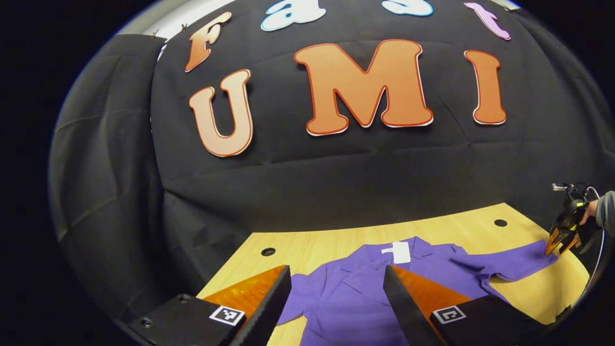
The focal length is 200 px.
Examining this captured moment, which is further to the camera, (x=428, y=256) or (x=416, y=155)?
(x=416, y=155)

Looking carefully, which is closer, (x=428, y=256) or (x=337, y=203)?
(x=428, y=256)

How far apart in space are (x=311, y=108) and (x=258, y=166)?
11.69 inches

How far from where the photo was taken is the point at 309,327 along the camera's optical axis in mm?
287

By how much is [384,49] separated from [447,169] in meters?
0.481

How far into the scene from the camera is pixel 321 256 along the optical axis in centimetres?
58.4

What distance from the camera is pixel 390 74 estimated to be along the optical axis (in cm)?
45.3

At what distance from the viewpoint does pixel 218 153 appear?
688 millimetres

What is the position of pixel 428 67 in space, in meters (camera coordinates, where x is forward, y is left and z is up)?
(0.408, -0.337, 0.366)

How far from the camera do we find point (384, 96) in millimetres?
487

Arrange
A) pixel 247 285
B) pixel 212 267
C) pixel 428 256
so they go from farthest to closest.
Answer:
pixel 212 267
pixel 428 256
pixel 247 285

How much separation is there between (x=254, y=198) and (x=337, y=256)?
1.303 feet

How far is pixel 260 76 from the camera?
550 mm

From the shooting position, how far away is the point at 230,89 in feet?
1.908

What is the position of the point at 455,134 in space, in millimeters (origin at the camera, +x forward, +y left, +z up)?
(460, -450, 147)

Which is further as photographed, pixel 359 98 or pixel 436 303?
pixel 359 98

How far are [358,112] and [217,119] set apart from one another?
1.645ft

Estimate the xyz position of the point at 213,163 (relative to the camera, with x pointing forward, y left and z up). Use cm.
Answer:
(72.1, 38.5, 4.7)

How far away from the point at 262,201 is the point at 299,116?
1.287 feet

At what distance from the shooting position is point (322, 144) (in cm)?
59.2

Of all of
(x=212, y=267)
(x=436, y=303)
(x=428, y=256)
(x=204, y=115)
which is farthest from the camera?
(x=212, y=267)

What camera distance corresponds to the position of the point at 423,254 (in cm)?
44.3

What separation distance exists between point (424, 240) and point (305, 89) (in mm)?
665
